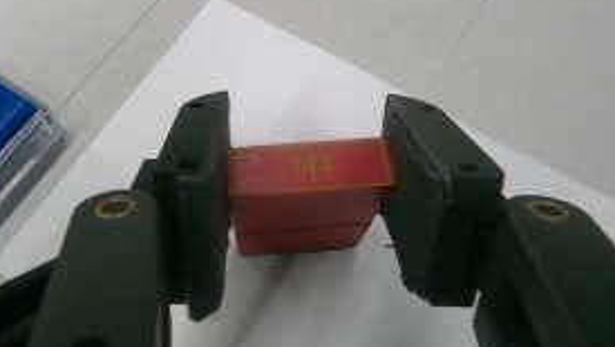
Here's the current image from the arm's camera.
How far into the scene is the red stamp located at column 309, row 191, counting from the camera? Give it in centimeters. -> Roughly 9.1cm
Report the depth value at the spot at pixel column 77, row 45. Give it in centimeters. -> Roughly 15.0cm
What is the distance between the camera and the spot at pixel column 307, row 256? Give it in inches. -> Roughly 5.2in
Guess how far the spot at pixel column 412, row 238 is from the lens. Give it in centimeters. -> Roughly 9.1cm
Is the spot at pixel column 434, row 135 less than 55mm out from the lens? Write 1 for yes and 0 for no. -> 0
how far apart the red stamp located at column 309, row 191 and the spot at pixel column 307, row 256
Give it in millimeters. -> Roughly 45mm
